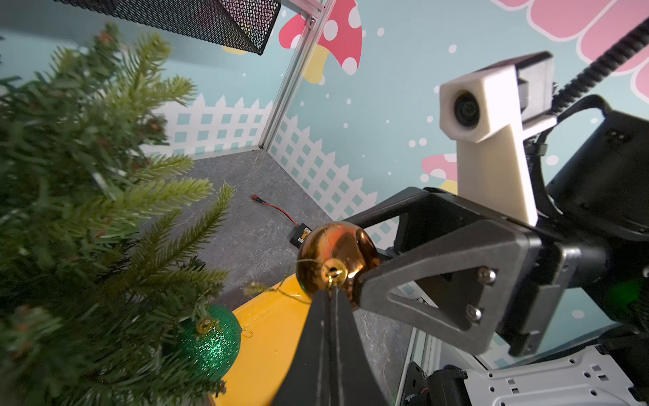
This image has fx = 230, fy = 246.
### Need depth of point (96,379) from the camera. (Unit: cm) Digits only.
13.1

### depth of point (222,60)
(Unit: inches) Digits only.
21.0

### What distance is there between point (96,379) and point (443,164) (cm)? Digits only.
65.7

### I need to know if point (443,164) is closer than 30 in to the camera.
Yes.

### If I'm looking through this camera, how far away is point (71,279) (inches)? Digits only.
4.9

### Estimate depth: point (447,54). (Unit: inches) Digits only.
20.8

